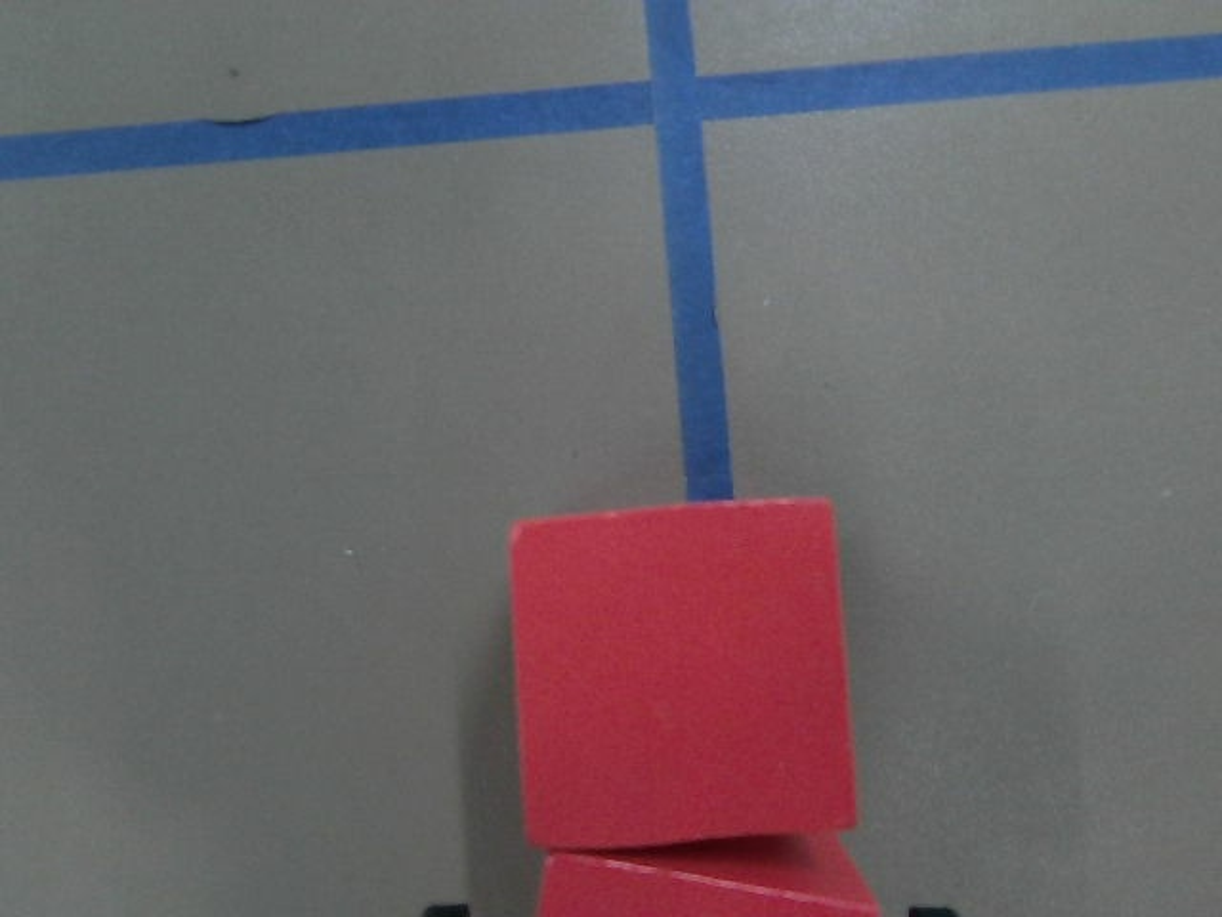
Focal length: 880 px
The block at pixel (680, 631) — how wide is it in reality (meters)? 0.05 meters.
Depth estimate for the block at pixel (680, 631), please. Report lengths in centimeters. 13 centimeters.
